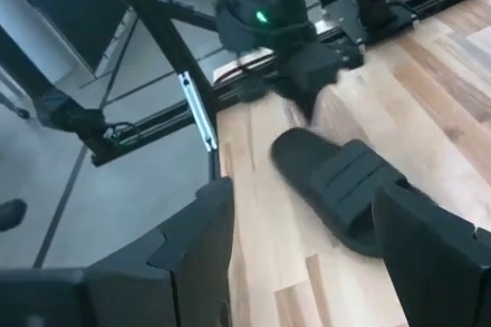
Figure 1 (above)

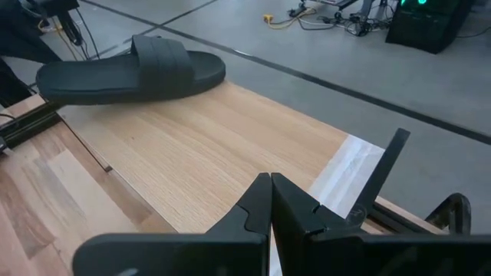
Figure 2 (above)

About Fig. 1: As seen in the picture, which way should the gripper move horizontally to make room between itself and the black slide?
left
